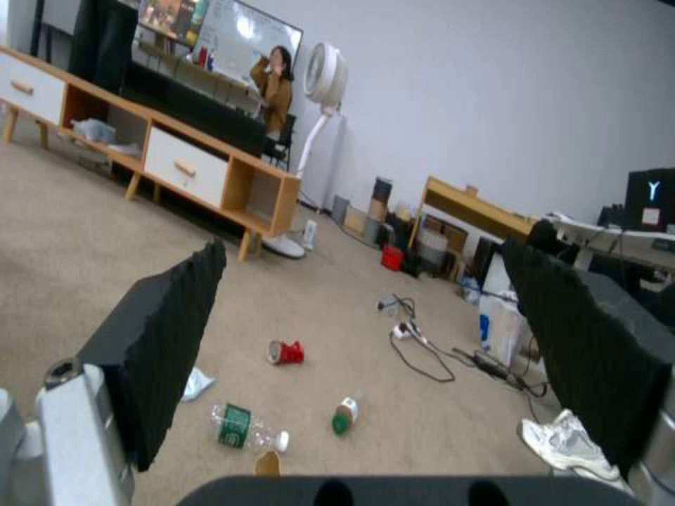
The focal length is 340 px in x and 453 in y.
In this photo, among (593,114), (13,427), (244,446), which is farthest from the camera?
(593,114)

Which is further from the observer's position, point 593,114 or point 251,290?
point 593,114

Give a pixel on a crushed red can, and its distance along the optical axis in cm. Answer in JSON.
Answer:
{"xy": [285, 351], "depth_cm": 108.4}

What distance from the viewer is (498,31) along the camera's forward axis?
4.28 metres

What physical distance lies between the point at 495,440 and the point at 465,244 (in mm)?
3277

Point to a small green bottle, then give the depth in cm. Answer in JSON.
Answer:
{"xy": [344, 417], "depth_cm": 90.2}

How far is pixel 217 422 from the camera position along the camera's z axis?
73.6cm

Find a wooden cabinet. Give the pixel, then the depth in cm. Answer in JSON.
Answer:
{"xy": [211, 175], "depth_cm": 174.3}

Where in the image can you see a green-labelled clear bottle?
(248,428)

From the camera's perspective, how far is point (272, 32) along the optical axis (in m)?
4.38

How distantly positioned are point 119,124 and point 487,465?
2226mm

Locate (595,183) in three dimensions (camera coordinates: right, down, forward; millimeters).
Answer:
(3290, -672, 4392)

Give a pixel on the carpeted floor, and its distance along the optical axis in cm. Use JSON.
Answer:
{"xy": [84, 238], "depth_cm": 127.7}

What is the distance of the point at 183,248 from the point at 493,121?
4108 millimetres

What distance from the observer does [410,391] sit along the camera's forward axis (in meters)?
1.27

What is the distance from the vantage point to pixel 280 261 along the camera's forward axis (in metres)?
2.01

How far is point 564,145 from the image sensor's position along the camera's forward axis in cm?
436.6

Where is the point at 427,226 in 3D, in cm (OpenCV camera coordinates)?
(102.4, -23.2, 398.8)

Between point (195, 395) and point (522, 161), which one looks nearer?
point (195, 395)

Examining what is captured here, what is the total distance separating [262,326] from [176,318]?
1.20 meters

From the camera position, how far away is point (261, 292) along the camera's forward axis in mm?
1515

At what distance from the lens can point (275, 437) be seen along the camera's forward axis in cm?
80.1
